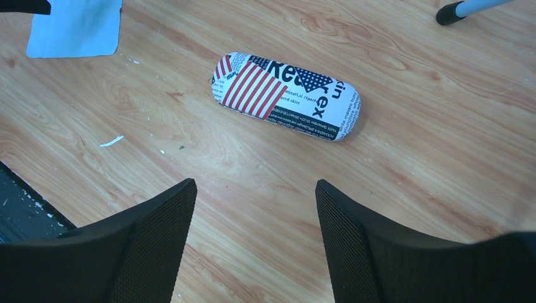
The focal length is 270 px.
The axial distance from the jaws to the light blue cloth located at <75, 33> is 28.3 cm.
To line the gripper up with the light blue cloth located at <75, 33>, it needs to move 25.9 cm to the left.
